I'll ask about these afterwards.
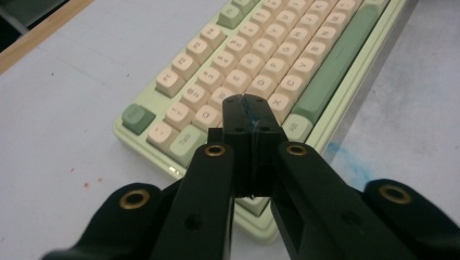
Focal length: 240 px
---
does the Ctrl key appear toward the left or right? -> left
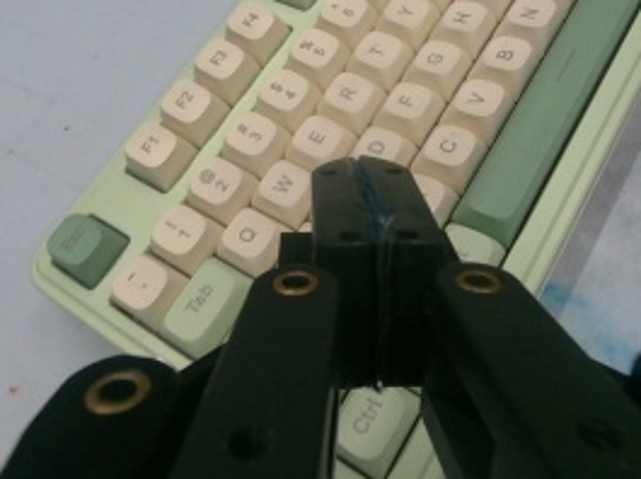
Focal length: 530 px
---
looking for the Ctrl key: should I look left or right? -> left
